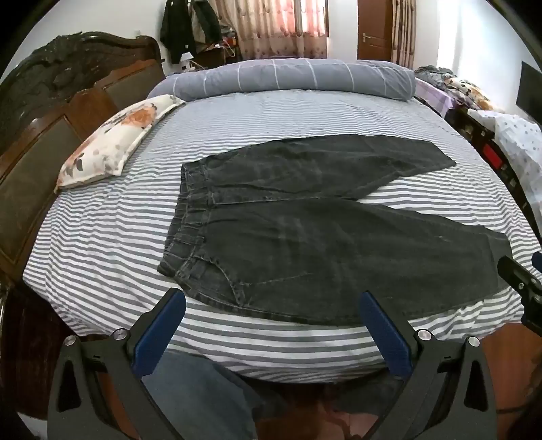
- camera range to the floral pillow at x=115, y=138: 0.513 metres
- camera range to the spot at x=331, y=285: 0.293 metres
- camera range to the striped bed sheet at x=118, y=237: 0.365 metres
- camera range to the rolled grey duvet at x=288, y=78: 0.849 metres
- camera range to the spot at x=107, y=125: 0.611 metres
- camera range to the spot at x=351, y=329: 0.262 metres
